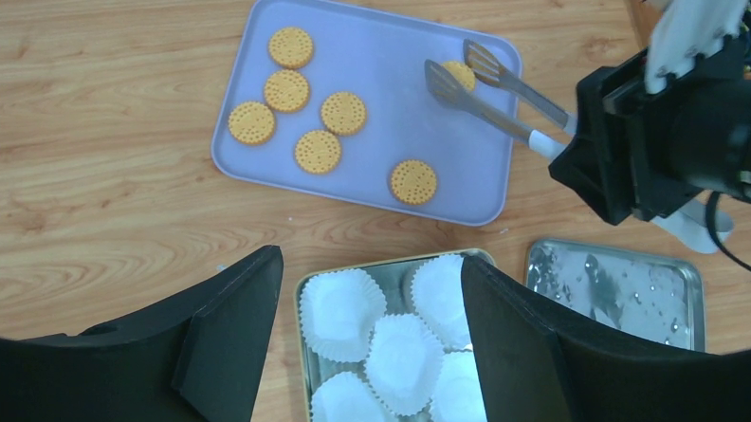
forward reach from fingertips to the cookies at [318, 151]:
23.5 cm.
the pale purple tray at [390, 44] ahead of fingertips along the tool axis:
35.8 cm.
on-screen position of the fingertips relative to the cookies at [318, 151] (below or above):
Below.
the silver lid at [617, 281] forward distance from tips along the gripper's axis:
13.8 cm.
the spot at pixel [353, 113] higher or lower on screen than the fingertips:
Higher.
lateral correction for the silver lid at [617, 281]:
Right.
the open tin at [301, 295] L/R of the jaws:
Left.
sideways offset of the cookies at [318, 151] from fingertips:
Left 6.0 cm.
